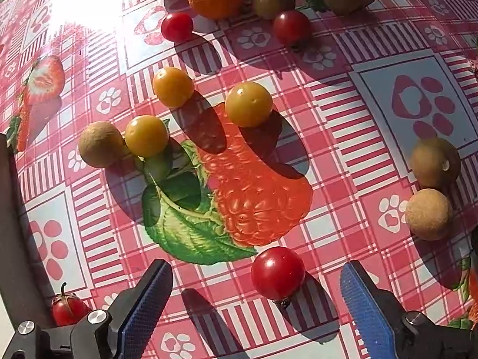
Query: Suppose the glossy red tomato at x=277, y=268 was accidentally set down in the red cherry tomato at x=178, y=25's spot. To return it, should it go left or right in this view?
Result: right
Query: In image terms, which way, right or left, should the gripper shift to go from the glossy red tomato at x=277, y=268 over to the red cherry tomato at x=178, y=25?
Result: left
